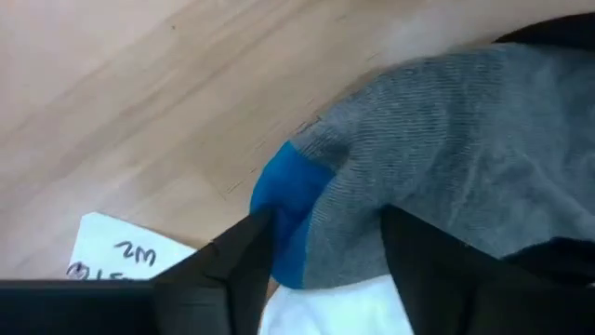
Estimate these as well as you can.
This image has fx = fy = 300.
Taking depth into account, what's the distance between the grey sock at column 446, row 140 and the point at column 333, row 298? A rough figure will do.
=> Somewhere around 7 cm.
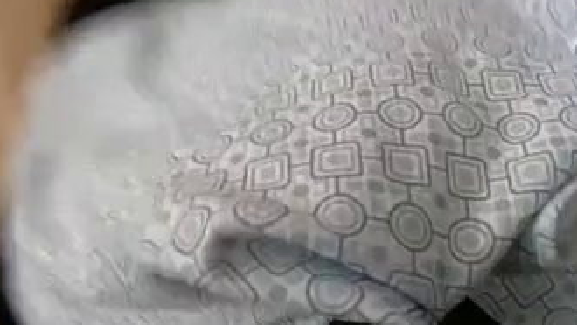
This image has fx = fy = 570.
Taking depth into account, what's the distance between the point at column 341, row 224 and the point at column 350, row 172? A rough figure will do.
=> Somewhere around 1 cm.
